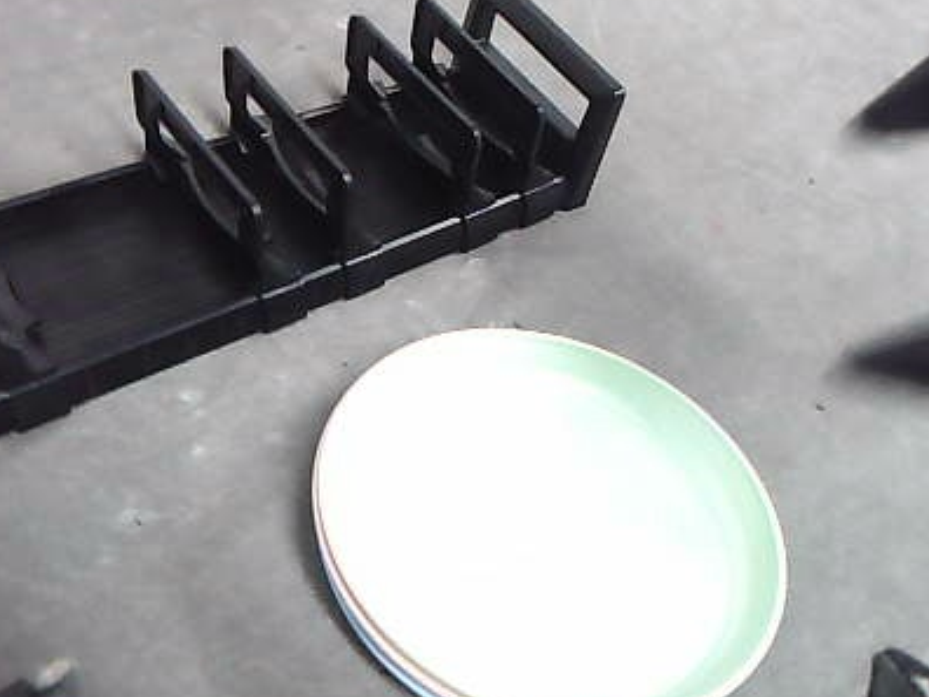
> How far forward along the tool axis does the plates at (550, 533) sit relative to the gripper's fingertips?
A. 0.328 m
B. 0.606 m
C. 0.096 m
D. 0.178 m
A.
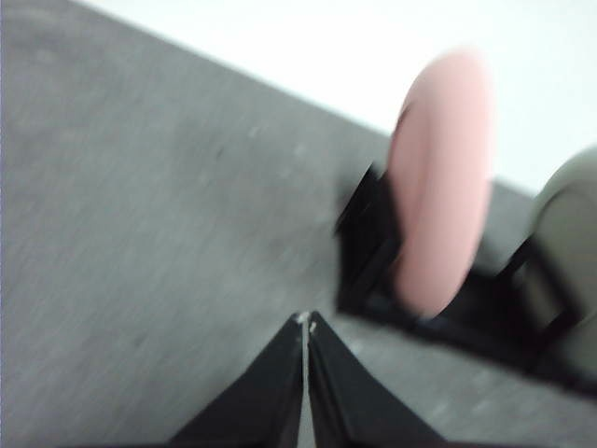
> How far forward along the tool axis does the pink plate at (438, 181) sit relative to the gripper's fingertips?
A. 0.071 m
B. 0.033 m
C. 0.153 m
C.
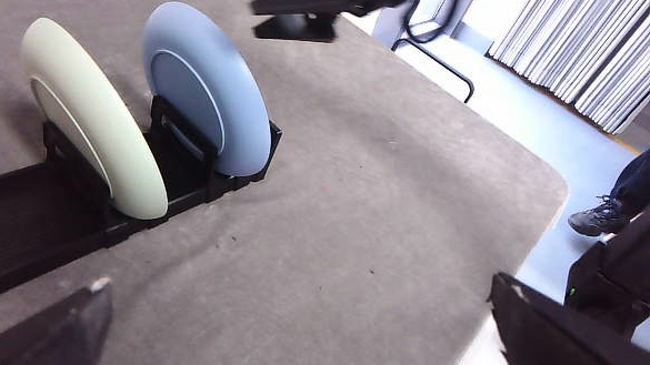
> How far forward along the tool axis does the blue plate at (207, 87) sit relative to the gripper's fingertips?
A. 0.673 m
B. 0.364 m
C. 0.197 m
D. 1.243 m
B.
